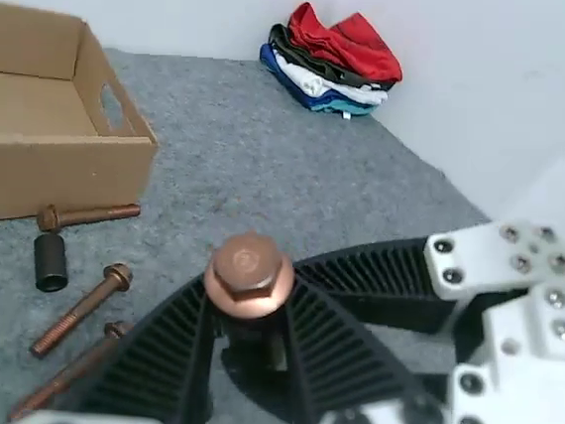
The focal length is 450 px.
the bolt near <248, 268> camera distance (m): 0.106
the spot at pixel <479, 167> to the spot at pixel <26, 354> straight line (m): 0.608
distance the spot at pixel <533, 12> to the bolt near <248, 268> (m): 0.619
